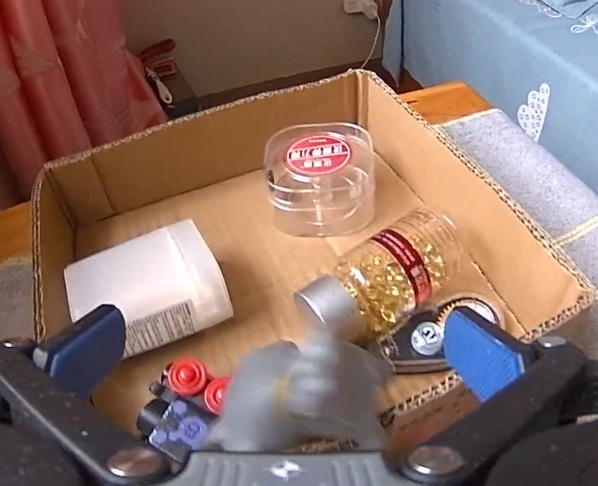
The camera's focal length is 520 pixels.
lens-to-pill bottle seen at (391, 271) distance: 259 millimetres
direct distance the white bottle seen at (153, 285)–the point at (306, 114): 188 millimetres
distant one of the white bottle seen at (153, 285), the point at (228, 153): the point at (228, 153)
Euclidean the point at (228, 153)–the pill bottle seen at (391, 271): 173 millimetres
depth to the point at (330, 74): 1485 millimetres
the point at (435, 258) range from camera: 263 millimetres
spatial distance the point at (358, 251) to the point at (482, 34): 834 millimetres
